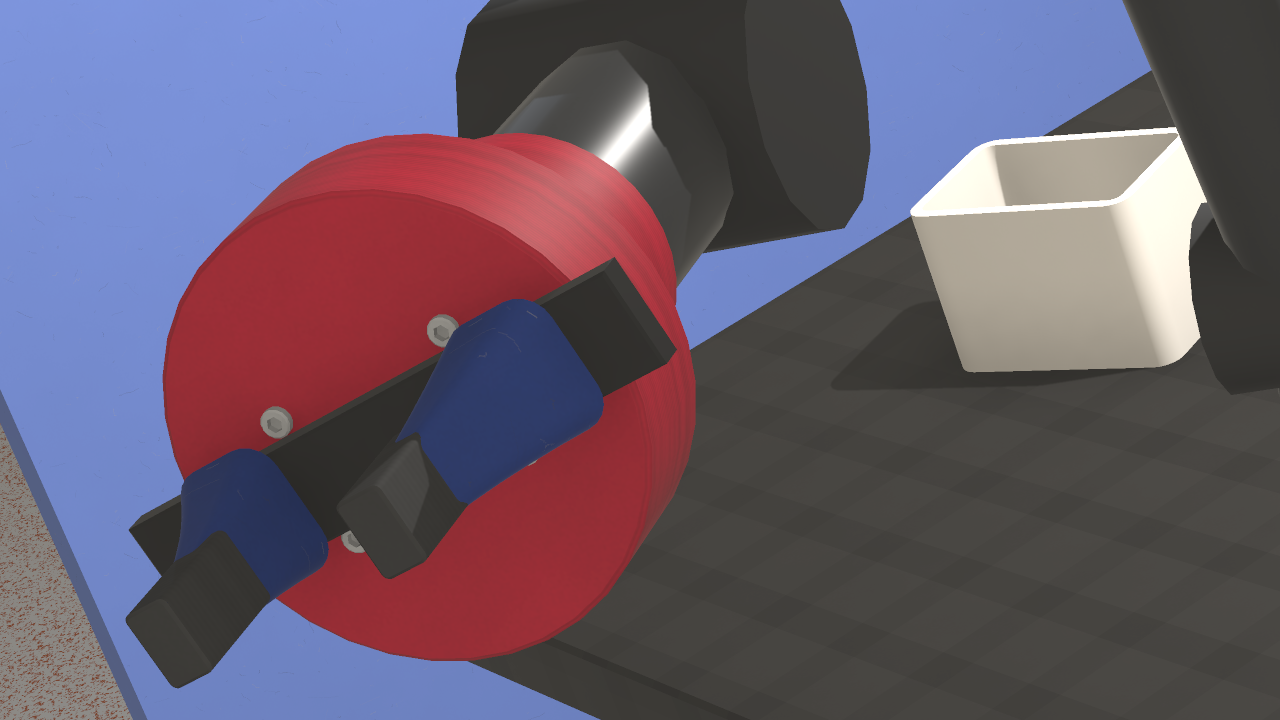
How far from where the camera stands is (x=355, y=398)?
61.0 cm

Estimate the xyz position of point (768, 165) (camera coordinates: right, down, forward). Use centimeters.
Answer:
(2.2, -3.4, 69.4)

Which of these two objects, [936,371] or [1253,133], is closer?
[1253,133]

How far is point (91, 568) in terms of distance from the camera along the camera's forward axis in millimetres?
1749

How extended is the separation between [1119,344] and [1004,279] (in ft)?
0.16

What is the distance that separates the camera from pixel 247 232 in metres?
0.60

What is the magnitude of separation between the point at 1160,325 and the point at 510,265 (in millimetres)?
833

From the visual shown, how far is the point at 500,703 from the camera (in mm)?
1875

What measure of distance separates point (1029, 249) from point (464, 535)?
0.82 meters

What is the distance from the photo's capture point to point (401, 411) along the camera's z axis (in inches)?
23.66

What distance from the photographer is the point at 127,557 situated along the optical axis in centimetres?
175.8

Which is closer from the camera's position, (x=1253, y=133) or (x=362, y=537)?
(x=362, y=537)

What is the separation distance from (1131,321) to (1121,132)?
0.254 ft

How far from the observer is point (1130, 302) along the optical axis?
4.588ft

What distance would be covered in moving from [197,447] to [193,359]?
0.01m

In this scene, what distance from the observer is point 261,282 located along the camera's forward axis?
23.86 inches

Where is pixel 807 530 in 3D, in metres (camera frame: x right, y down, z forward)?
(0.058, 0.059, 1.384)

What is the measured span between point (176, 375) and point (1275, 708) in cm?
61.9

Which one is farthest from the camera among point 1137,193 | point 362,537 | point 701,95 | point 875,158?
point 875,158

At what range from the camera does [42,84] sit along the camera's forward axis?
170.1cm

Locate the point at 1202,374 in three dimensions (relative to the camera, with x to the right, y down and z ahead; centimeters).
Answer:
(19.6, 0.5, 138.9)

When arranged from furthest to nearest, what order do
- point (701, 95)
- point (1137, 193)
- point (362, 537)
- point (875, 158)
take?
1. point (875, 158)
2. point (1137, 193)
3. point (701, 95)
4. point (362, 537)
